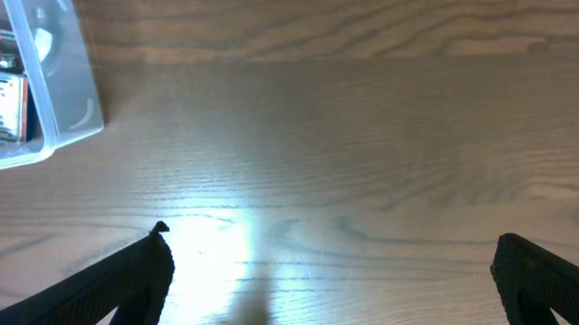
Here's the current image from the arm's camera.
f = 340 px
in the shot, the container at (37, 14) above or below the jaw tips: above
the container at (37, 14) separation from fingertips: 38 centimetres
